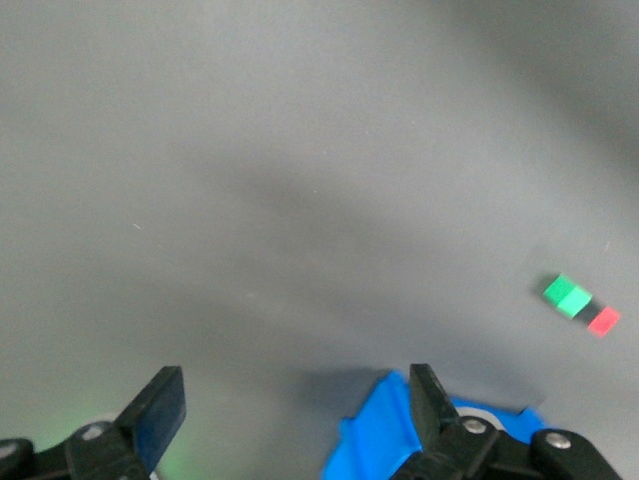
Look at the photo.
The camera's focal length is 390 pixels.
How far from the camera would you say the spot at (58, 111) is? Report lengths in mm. 389 mm
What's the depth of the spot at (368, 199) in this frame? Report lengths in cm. 46.7 cm
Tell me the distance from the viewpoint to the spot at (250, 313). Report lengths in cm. 51.6 cm
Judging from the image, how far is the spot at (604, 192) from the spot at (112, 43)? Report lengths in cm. 59.7 cm
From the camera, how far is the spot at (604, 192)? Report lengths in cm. 49.8 cm
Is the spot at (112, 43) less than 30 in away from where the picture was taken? yep
